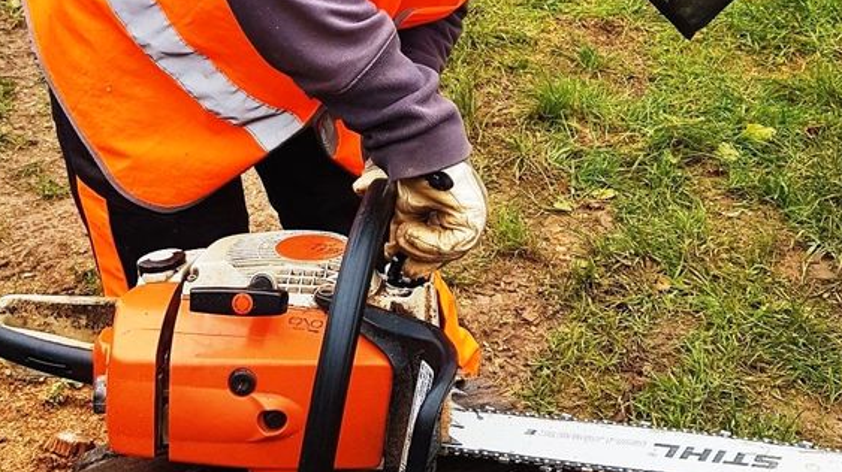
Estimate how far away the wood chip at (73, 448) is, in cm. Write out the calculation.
Edge pixels: (45, 448), (94, 448)
True size ≈ 11.7 cm
Apparent size = 94 - 45 = 49 px
Focal length ≈ 1160 px
Distance = focal length * true size / apparent size = 1160 * 11.7 / 49 = 277.0 cm
